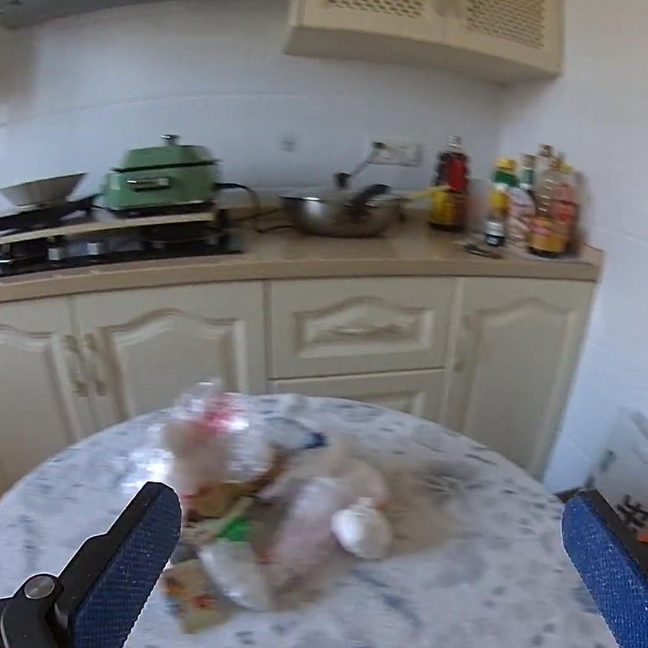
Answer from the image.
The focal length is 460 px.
Where in the image do you see a crumpled white tissue, and how far from the camera (in centimeters)? Don't guess: give n/a if it isn't shown. Answer: (364,526), 33.4 cm
